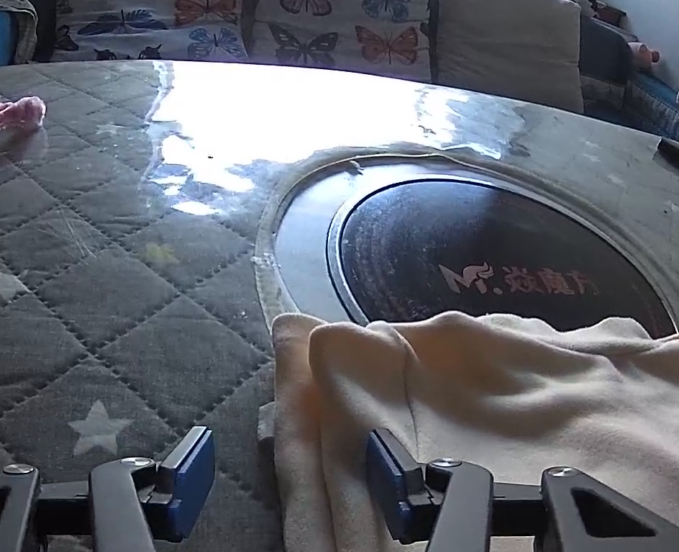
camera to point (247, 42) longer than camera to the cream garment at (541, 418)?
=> yes
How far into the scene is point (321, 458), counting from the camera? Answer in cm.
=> approx. 17.4 cm
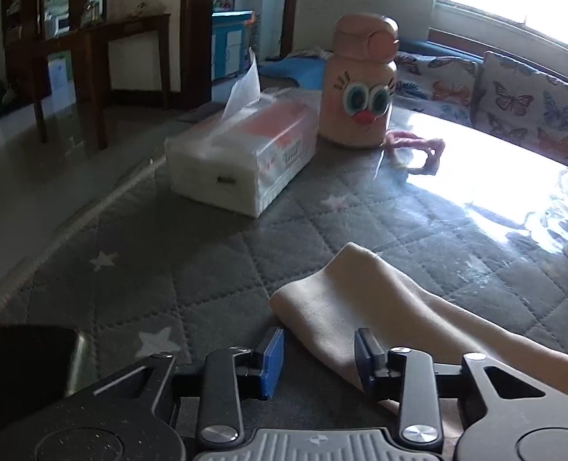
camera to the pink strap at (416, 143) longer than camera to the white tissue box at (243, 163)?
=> yes
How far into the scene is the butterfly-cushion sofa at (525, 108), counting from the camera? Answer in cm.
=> approx. 133.0 cm
